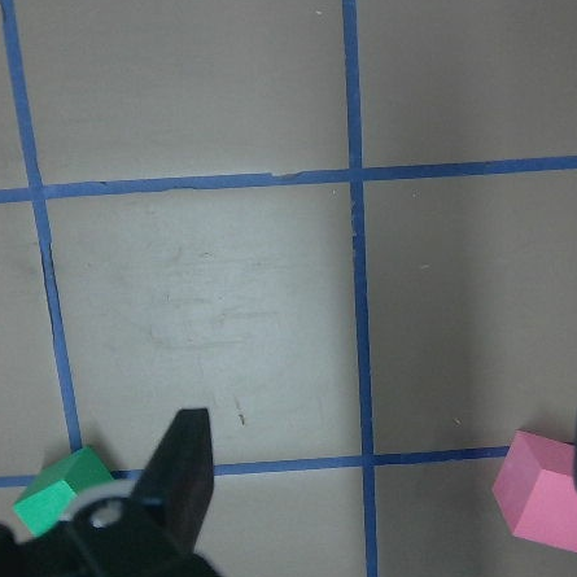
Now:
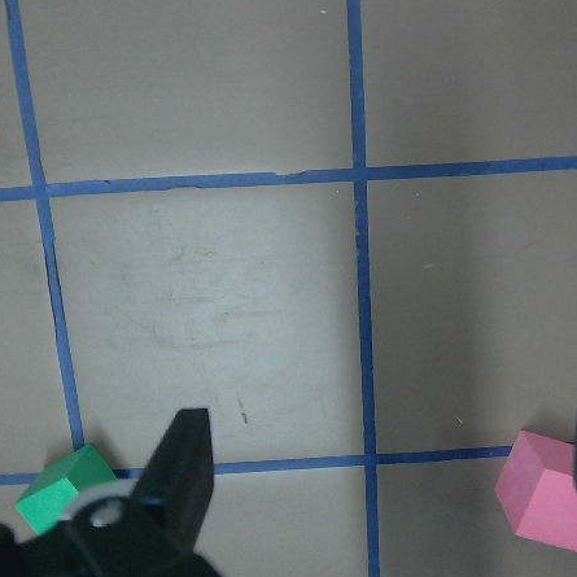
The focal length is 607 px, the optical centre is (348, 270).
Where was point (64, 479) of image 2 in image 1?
[61, 481]
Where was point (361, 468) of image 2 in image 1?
[358, 469]
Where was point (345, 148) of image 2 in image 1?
[341, 149]
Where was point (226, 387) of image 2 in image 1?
[223, 388]
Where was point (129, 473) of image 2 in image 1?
[127, 475]
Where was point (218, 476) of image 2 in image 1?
[217, 477]
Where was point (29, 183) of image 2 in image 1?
[25, 185]
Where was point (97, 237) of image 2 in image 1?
[94, 239]
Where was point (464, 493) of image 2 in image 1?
[462, 493]
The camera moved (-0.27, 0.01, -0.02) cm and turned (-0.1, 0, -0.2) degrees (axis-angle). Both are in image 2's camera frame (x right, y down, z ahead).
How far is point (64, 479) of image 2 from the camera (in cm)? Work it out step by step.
Same point in image 1: (61, 481)
Lens distortion: small
With the camera's turn undone = (61, 481) rotated by (0.1, 0, 0.2) degrees = (60, 479)
Disparity in x = 60 - 64 = -4 px, too small to triangulate
Depth by eye ≈ 45.4 cm
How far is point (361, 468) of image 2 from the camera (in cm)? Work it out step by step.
Same point in image 1: (358, 469)
Lens distortion: small
With the camera's turn undone = (358, 469) rotated by (0.1, 0, 0.2) degrees = (357, 468)
Disparity in x = 357 - 361 = -4 px, too small to triangulate
Depth by eye ≈ 51.2 cm
